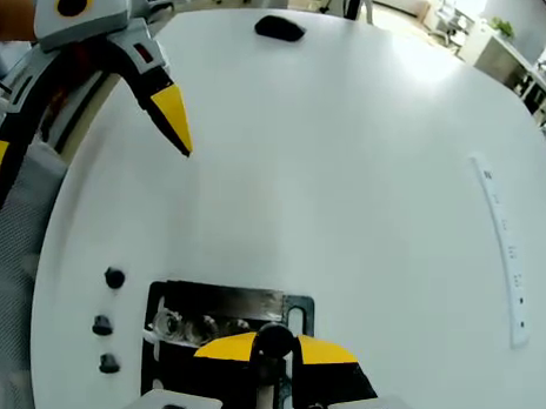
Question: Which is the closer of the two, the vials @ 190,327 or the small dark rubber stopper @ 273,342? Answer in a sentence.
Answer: The small dark rubber stopper is nearer the lens.

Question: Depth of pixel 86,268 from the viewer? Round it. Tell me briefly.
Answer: About 0.19 meters from the camera.

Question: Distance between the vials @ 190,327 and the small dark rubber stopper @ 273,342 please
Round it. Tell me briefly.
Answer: Around 0.06 meters, point to point.

